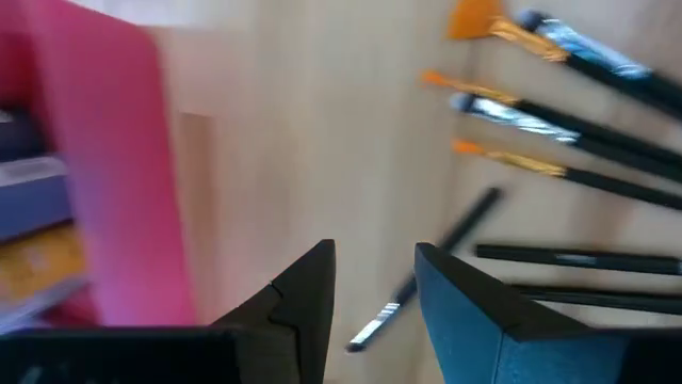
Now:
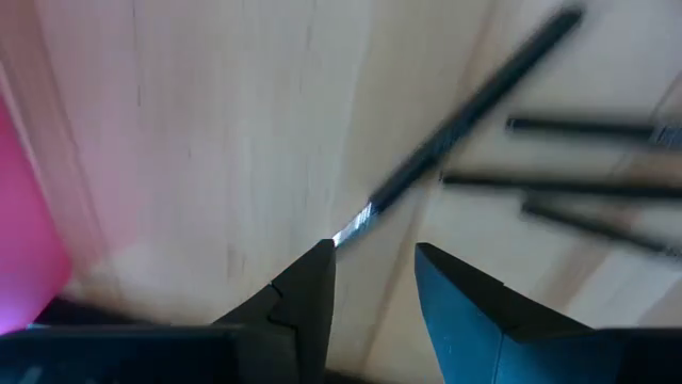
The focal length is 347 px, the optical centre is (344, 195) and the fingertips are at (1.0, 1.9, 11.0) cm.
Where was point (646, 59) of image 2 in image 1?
[545, 212]
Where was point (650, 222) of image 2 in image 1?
[586, 313]
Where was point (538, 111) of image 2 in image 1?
[491, 241]
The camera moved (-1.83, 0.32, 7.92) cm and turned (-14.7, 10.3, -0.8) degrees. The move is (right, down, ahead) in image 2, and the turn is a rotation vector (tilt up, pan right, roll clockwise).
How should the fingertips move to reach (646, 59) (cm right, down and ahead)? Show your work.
Same point in image 1: (545, 212)
Lens distortion: small
Without the rotation = (545, 212) rotated by (14.7, -10.3, 0.8) degrees = (472, 126)
Parallax in x = 472 - 646 = -174 px
Pixels from centre = 472 - 344 = 128 px
Depth = (focal length * move right - pixels from centre * move ahead) / parallax = (347 * (-1.83) - 128 * 7.92) / (-174) = (-635.01 - 1013.76) / (-174) = -1648.77 / (-174) = 9.5 cm
Right of the camera = (x - centre x) * depth / focal length = (646 - 344) * 9.5 / 347 = 8.3 cm
Down from the camera = (y - centre y) * depth / focal length = (59 - 195) * 9.5 / 347 = -3.7 cm
From the fingertips = (right, down, depth) - fingertips = (8.3, -3.7, 9.5) - (1.0, 1.9, 11.0) = (7.3, -5.6, -1.5) cm
Between the fingers? no
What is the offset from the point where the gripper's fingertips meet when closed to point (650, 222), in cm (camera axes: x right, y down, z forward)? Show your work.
Same point in image 1: (586, 313)
Lens distortion: small
Without the rotation = (586, 313) rotated by (14.7, -10.3, 0.8) degrees = (493, 216)
Parallax in x = 493 - 650 = -157 px
Pixels from centre = 493 - 344 = 149 px
Depth = (focal length * move right - pixels from centre * move ahead) / parallax = (347 * (-1.83) - 149 * 7.92) / (-157) = (-635.01 - 1180.08) / (-157) = -1815.09 / (-157) = 11.6 cm
Right of the camera: about 10.4 cm
Down from the camera: about 0.9 cm
From the fingertips = (right, down, depth) - fingertips = (10.4, 0.9, 11.6) - (1.0, 1.9, 11.0) = (9.4, -1.0, 0.6) cm
Between the fingers? no
